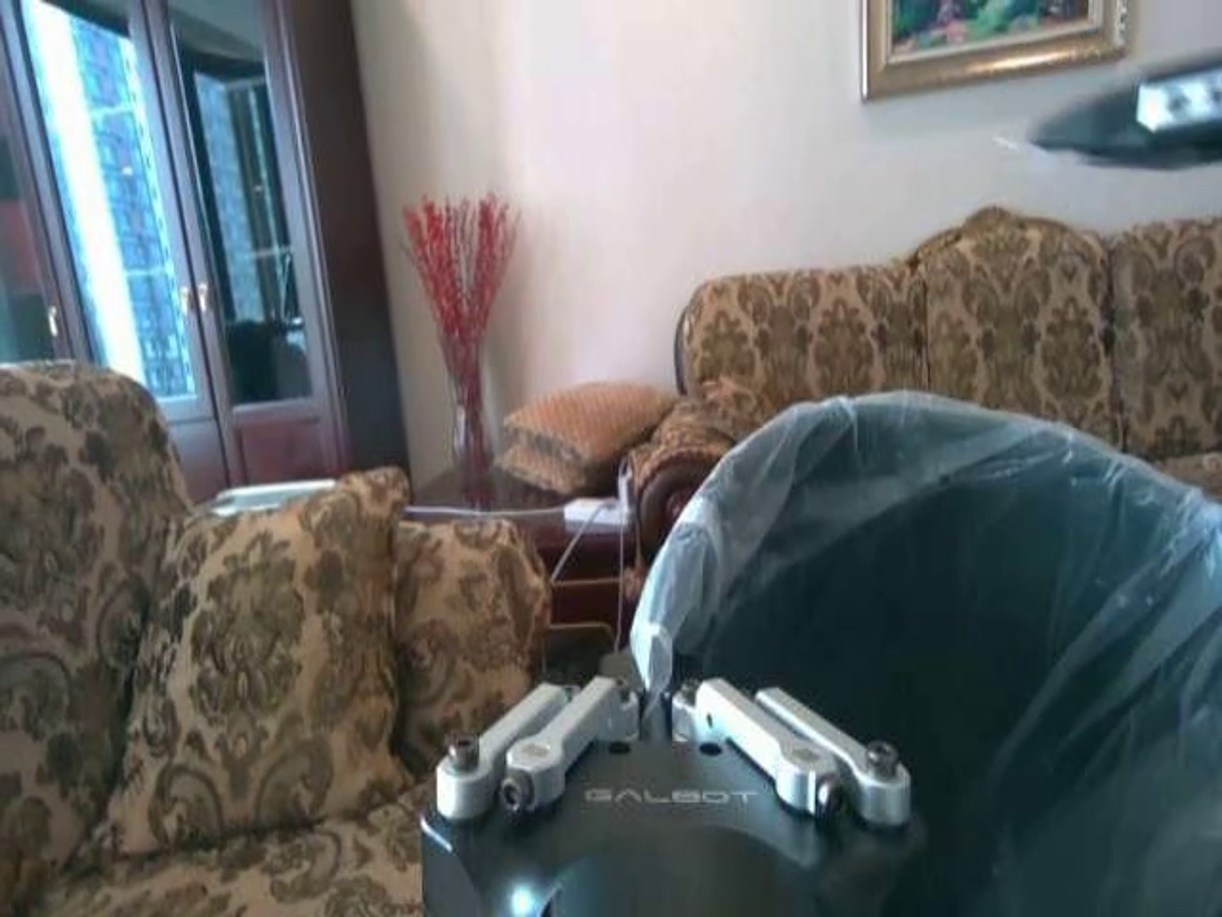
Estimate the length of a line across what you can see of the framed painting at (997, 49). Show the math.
Physical span ≈ 81.8 cm
Edge pixels: (863, 49), (1123, 49)
Apparent span = 1123 - 863 = 260 px
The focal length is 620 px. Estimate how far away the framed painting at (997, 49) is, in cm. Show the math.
Depth = focal length * physical span / apparent span = 620 * 81.8 / 260 = 195.1 cm
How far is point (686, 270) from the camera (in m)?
2.31
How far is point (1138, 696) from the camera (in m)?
0.23
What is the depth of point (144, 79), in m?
2.03
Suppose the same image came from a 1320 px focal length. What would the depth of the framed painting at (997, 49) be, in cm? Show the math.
Depth = focal length * physical span / apparent span = 1320 * 81.8 / 260 = 415.3 cm
